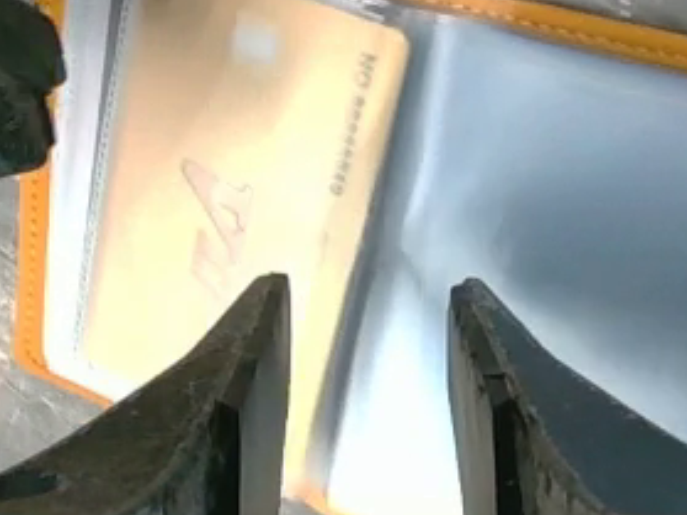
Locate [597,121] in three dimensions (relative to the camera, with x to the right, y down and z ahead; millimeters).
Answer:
(40, -21, 149)

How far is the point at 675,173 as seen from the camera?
14.6 centimetres

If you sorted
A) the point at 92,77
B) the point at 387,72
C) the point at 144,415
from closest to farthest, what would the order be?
1. the point at 144,415
2. the point at 387,72
3. the point at 92,77

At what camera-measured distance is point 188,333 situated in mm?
190

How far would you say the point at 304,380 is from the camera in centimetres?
18.3

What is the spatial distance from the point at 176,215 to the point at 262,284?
4.6 centimetres

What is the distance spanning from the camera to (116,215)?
19.2 centimetres

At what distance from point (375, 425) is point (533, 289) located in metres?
0.042

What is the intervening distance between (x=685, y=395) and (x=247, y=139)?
0.281 feet

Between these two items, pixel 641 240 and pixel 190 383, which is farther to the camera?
pixel 641 240

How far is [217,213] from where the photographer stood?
0.586ft

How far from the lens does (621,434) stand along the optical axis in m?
0.087

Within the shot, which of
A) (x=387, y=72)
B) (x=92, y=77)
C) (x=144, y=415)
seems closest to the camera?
(x=144, y=415)

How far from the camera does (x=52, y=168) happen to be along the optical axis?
20.2 centimetres

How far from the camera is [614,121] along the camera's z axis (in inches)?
5.82

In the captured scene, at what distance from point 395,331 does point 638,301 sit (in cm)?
4.5

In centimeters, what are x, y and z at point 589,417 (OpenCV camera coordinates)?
(2.3, 1.5, 9.1)

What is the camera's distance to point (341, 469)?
0.625 feet

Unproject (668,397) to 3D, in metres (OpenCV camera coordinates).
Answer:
(0.053, 0.023, 0.156)

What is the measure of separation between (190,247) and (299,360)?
0.030 meters

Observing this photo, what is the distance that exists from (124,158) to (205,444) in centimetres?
10.9

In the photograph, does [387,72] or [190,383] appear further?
[387,72]

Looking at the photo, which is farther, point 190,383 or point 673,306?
point 673,306
